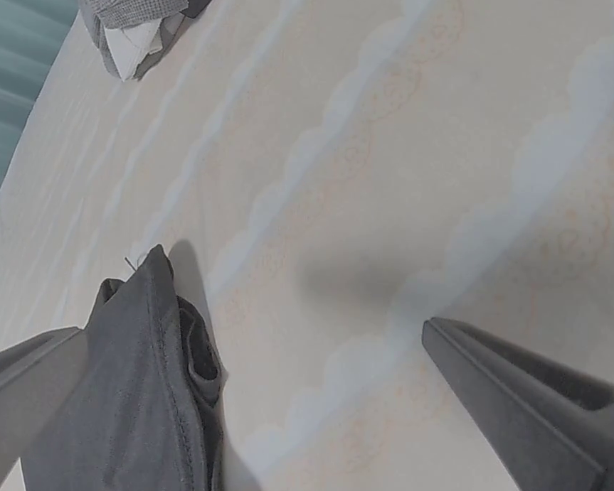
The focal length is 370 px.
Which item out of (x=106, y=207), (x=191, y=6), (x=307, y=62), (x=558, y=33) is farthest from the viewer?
(x=106, y=207)

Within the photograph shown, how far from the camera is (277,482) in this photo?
136mm

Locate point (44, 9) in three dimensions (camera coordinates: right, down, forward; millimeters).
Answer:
(-1038, -892, 1019)

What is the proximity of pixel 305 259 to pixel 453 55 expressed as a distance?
9.1 centimetres

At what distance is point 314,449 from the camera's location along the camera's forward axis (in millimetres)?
128

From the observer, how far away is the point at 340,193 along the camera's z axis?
13.7 cm

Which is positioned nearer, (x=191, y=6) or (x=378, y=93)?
(x=378, y=93)

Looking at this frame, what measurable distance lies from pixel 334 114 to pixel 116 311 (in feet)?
0.49

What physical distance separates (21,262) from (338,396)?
64.4 centimetres

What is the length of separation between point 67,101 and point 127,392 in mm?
609

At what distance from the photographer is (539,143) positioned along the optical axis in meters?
0.09

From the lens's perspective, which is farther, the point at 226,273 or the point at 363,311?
the point at 226,273

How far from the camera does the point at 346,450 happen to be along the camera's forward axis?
121 mm

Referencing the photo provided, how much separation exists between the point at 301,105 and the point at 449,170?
76 mm

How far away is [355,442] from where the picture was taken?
0.391 feet

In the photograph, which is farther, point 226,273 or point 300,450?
point 226,273

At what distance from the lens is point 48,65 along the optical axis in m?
1.21

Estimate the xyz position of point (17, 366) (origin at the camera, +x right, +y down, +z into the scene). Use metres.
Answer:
(-0.059, 0.029, 0.065)

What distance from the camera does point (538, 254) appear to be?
0.304 ft

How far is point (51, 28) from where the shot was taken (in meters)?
1.09

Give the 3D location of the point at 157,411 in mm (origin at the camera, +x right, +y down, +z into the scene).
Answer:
(-66, 80, 163)

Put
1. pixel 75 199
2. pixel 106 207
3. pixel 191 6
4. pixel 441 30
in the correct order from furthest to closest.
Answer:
pixel 75 199 > pixel 106 207 > pixel 191 6 > pixel 441 30

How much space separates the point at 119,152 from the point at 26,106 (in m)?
1.58
